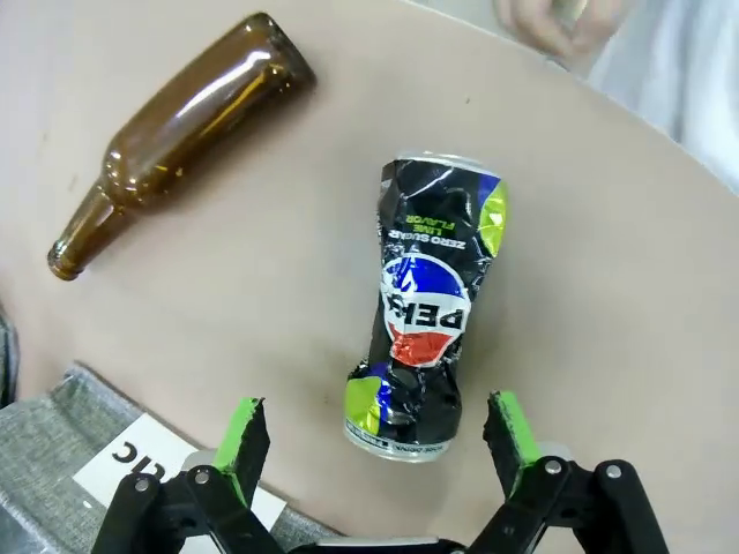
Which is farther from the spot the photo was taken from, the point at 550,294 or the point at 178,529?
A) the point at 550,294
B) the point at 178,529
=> A
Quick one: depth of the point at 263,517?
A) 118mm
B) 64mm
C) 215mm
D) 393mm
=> C
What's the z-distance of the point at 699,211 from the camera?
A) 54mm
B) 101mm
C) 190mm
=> C
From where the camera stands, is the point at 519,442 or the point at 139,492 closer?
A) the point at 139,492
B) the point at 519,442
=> A
